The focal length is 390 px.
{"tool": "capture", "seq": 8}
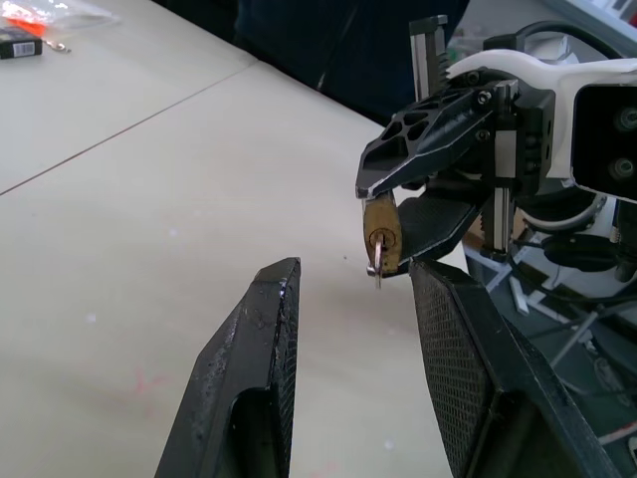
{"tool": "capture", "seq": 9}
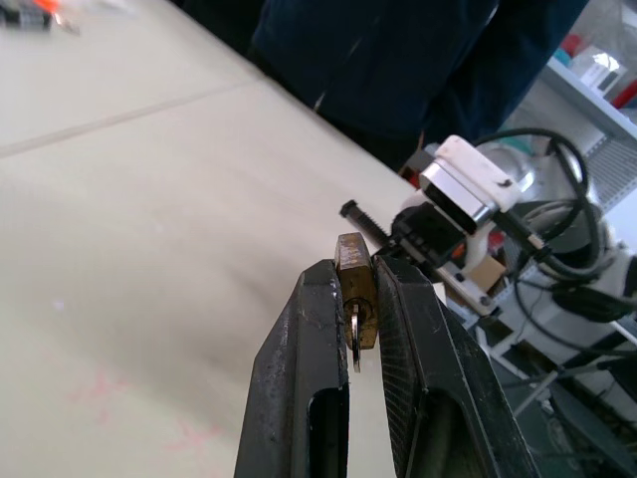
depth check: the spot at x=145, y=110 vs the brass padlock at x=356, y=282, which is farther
That's the spot at x=145, y=110.
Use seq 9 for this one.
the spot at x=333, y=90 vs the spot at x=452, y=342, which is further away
The spot at x=333, y=90 lies farther out.
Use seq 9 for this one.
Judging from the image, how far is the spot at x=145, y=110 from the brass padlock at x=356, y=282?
approx 359 mm
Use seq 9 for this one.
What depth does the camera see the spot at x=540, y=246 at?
It's about 229 mm away.
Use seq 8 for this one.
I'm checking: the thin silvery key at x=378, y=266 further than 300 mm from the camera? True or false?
false
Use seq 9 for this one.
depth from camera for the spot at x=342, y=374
61 mm.
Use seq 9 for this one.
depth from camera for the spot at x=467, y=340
It's roughly 68 mm from the lens.
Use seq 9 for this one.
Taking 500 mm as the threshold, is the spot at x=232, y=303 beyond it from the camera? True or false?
false
